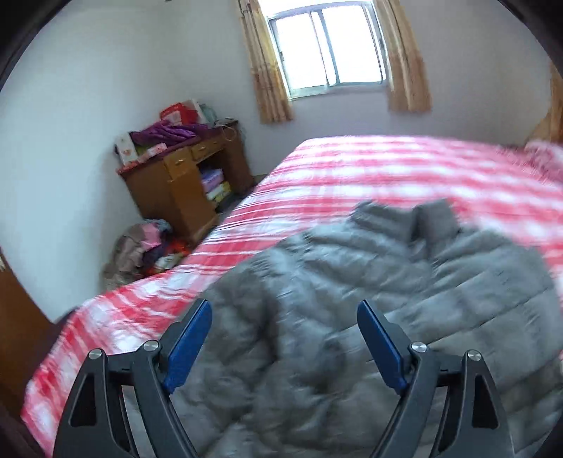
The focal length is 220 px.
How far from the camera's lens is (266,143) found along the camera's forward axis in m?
2.007

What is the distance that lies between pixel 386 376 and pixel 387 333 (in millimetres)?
19

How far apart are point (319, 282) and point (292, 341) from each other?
3.24 inches

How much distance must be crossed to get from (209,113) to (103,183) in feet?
4.126

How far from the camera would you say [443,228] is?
0.275 metres

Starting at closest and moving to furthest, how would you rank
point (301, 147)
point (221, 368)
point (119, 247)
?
point (221, 368) < point (301, 147) < point (119, 247)

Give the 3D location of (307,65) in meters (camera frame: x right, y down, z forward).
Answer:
(0.240, -1.615, 1.478)

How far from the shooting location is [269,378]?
0.509 ft

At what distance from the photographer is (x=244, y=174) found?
2.112 meters

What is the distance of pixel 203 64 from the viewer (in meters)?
1.581

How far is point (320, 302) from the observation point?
0.705ft

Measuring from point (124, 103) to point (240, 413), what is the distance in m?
2.123

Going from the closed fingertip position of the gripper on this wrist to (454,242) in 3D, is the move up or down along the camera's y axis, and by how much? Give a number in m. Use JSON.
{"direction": "up", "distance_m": 0.035}

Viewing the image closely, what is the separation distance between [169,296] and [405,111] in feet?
6.825

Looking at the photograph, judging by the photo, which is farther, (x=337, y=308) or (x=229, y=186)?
(x=229, y=186)

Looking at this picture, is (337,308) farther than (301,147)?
No

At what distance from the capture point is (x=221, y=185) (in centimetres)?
184.6

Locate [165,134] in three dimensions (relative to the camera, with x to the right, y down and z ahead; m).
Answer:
(-0.824, -0.764, 1.239)

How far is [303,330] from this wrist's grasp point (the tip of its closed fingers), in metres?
0.075

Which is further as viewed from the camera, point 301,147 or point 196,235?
point 196,235

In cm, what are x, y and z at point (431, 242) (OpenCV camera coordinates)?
(22.8, -0.1, 27.2)

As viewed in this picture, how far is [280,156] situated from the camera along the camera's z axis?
2.059 meters

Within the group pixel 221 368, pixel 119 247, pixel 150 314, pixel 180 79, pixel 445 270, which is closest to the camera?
pixel 221 368

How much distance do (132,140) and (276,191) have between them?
4.530 ft

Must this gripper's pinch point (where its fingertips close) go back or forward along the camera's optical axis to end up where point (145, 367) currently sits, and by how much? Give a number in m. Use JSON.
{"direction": "back", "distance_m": 0.075}

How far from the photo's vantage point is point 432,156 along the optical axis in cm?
63.8

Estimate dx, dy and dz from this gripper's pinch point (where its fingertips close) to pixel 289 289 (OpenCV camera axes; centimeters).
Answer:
(0.8, 1.4, 9.6)
